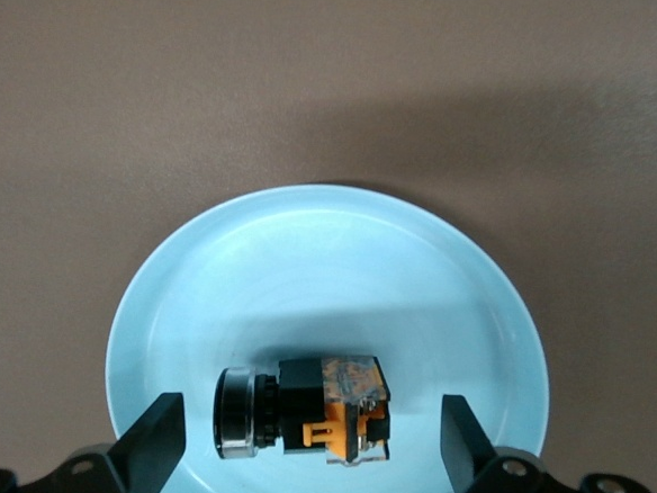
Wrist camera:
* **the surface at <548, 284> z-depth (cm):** 18
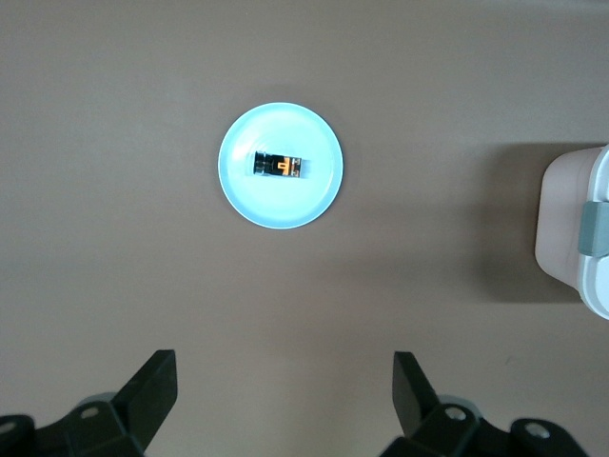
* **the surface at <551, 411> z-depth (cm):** 64
